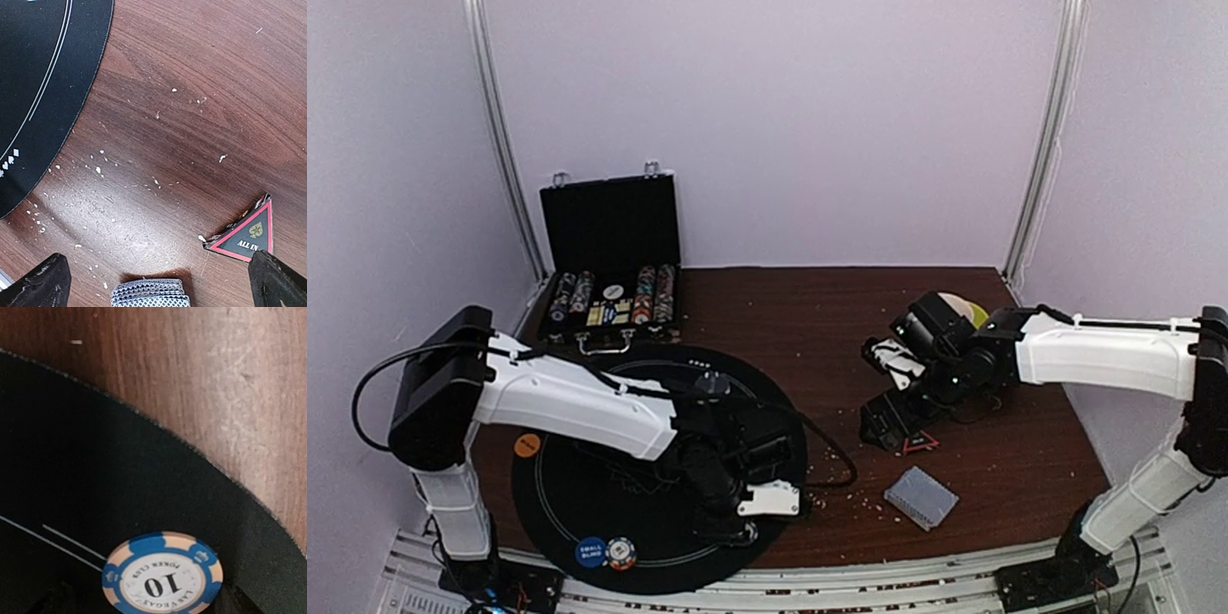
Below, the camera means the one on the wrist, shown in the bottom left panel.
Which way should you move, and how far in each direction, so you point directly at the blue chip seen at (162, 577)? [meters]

0.005 to the right, 0.013 up

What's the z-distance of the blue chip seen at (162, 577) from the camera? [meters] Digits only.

0.086

